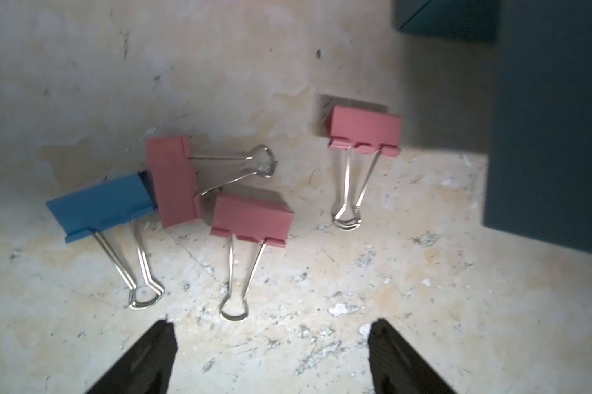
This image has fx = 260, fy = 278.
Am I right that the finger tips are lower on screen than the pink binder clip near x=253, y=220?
Yes
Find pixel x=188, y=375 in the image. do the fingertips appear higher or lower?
Higher
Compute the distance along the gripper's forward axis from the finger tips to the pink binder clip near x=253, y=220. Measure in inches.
Roughly 3.1in
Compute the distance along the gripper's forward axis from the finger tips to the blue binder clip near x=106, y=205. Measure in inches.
Roughly 2.7in
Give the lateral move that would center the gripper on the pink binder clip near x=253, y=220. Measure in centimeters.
Left: 1.6cm
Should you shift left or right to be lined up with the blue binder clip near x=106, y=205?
Left
